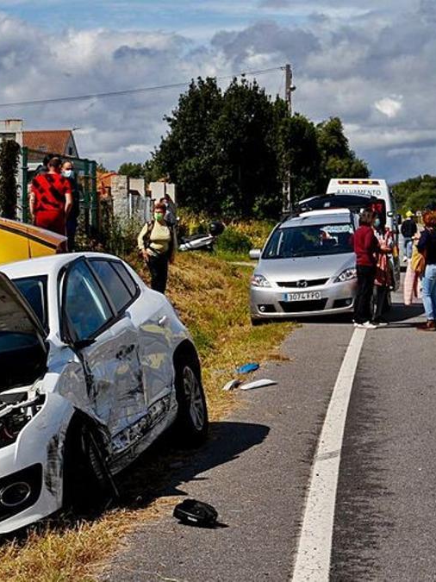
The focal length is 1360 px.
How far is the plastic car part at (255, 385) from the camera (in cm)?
1305.1
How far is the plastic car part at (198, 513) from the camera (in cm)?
731.6
